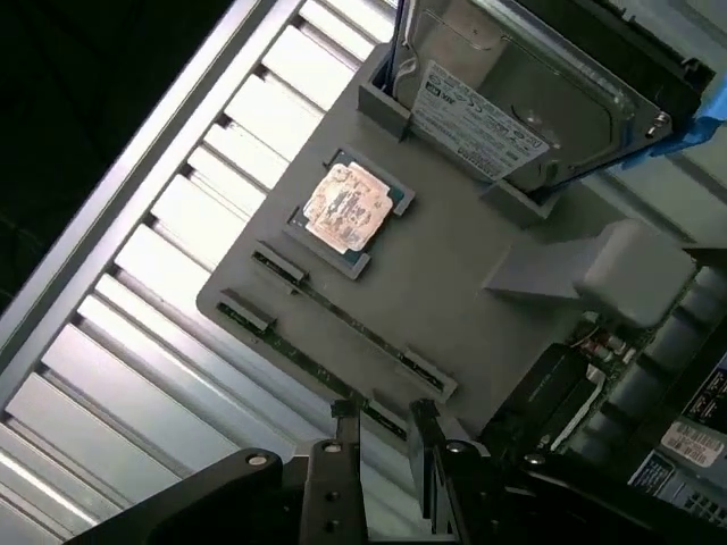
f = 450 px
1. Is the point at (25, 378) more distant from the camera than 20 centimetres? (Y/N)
Y
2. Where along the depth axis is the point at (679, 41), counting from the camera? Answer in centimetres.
28.7 centimetres from the camera.
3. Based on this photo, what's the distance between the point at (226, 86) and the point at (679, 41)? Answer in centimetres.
It's about 29.5 centimetres.
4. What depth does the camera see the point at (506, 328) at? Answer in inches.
Roughly 11.0 inches.
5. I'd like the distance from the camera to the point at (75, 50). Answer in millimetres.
It's 1075 millimetres away.
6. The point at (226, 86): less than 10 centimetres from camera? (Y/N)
N
